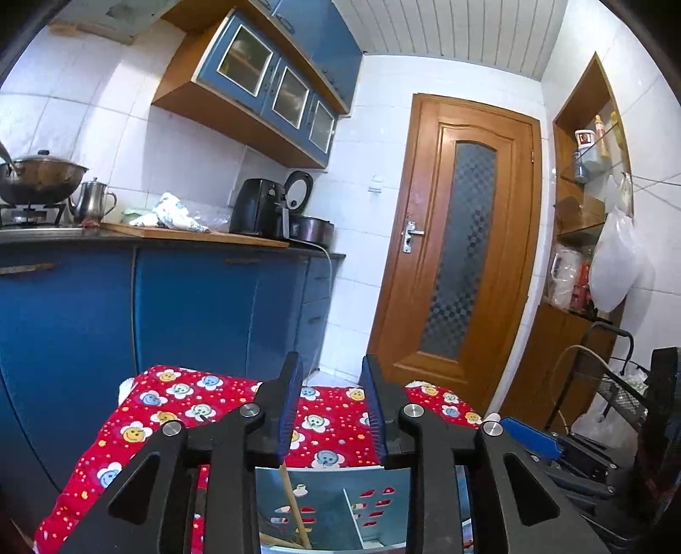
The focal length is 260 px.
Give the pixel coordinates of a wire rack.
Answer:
(617, 392)

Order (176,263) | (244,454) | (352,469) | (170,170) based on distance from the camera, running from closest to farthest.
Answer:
(244,454), (352,469), (176,263), (170,170)

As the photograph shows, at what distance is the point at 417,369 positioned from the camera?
1.466 metres

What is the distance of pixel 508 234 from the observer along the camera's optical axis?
122.7 centimetres

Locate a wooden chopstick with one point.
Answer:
(295, 507)

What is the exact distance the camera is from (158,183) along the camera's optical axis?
0.859m

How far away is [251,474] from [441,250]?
4.864 feet

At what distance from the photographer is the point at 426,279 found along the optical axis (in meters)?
1.418

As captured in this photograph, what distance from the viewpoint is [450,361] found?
1410mm

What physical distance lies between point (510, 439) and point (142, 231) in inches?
24.71

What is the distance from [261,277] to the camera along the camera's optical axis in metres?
0.926

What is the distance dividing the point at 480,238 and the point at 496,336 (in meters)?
0.574

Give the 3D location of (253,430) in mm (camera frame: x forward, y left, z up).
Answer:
(72, 26, -44)

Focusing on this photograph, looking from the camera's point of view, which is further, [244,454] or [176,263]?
[176,263]

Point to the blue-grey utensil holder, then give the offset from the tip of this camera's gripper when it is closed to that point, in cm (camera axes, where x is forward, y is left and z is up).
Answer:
(341, 494), offset (1.5, -0.5, -10.8)

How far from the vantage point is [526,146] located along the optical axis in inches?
43.38

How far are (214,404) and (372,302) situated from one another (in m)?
1.309

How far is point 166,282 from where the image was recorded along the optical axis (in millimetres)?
550

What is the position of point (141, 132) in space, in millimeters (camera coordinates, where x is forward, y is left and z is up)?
(690, 771, 638)

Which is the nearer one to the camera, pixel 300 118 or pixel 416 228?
pixel 300 118
